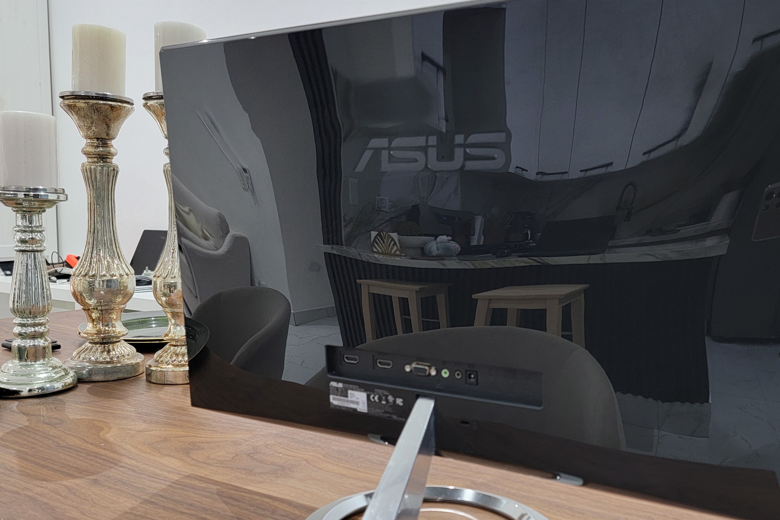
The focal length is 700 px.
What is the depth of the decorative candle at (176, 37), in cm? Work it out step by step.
Opposite edges: (161, 21), (161, 92)
True size: about 11.6 cm
Size in the image = 92 - 21 = 71 px
Distance = focal length * true size / size in the image = 700 * 11.6 / 71 = 114.4 cm
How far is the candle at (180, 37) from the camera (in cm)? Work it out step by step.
Opposite edges: (161, 21), (161, 92)
True size: about 11.6 cm
Size in the image = 92 - 21 = 71 px
Distance = focal length * true size / size in the image = 700 * 11.6 / 71 = 114.4 cm
